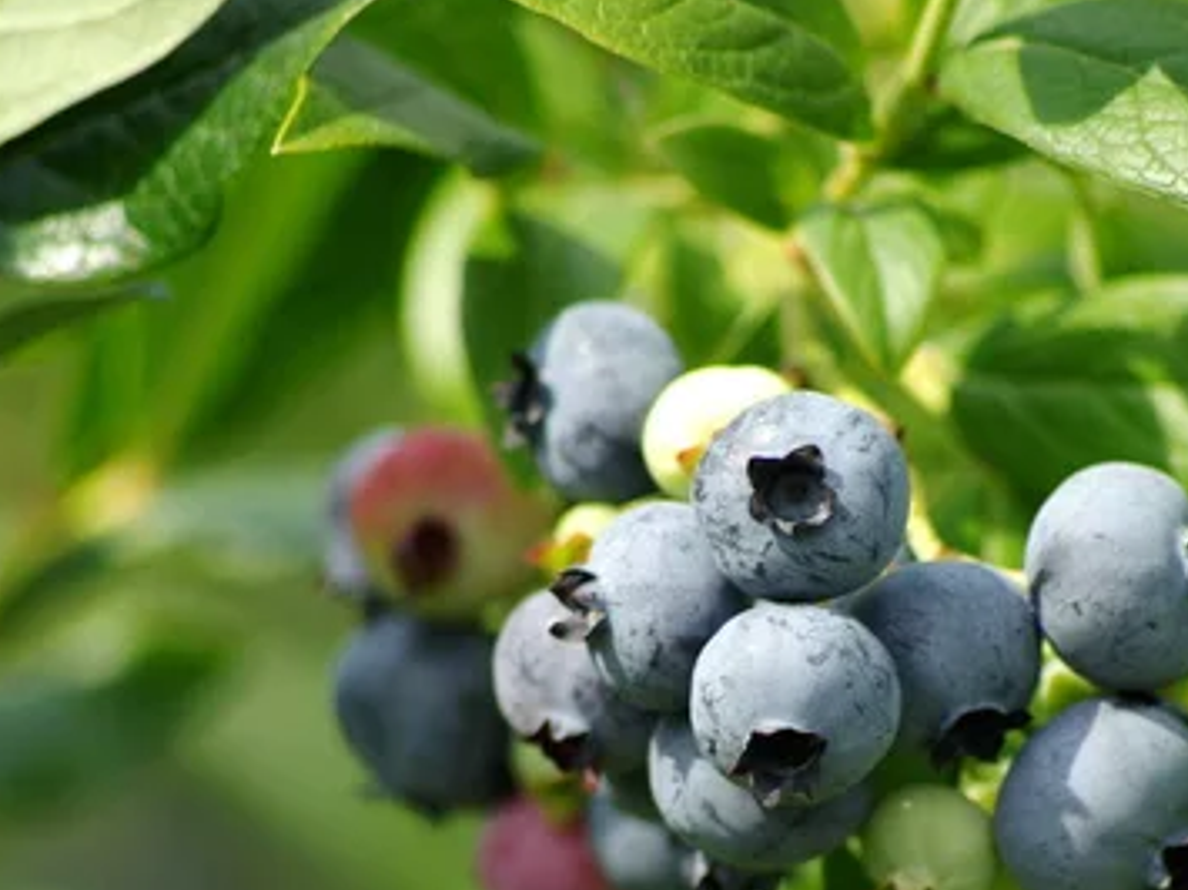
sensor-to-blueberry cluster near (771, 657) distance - 230 millimetres
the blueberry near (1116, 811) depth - 236 millimetres
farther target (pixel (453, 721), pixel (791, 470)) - pixel (453, 721)
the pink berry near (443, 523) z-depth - 270 millimetres
